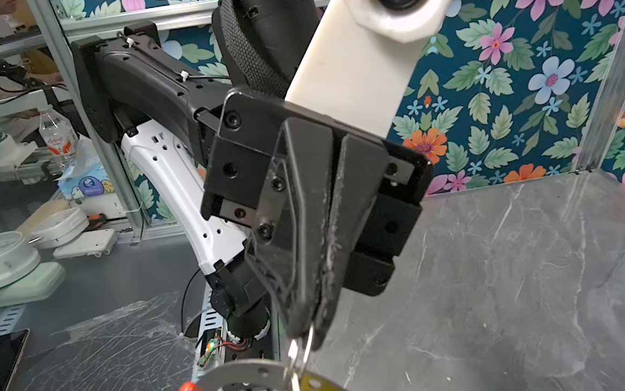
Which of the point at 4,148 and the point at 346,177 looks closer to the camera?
the point at 346,177

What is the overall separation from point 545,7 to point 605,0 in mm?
112

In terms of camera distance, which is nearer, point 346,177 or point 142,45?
point 346,177

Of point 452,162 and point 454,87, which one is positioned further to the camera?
point 452,162

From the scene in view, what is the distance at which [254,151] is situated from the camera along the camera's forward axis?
0.526 feet

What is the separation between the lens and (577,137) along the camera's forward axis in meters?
0.841

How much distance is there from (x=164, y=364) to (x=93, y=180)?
44.4 centimetres

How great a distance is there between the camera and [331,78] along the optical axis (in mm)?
158

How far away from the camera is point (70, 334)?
57.1cm

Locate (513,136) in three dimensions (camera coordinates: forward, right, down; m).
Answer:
(0.822, 0.441, -0.120)

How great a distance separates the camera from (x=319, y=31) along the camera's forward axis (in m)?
0.151

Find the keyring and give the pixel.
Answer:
[249, 369]

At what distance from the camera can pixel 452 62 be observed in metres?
0.722

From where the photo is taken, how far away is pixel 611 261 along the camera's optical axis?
604mm

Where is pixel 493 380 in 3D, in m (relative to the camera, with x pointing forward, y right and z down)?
(0.465, 0.233, 0.225)

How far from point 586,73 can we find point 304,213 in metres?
0.885

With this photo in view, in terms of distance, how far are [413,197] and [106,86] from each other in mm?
375

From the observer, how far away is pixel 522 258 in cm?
62.6
